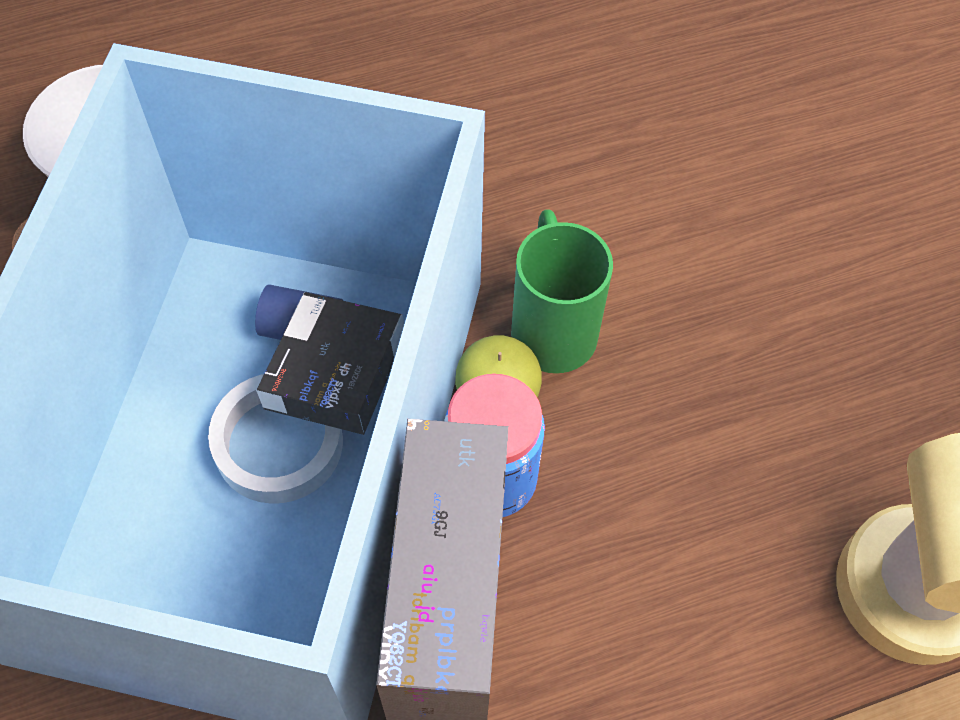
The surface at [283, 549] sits 86.6 cm from the camera.
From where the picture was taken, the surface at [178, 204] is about 95.0 cm away.
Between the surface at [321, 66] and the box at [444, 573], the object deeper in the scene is the surface at [321, 66].
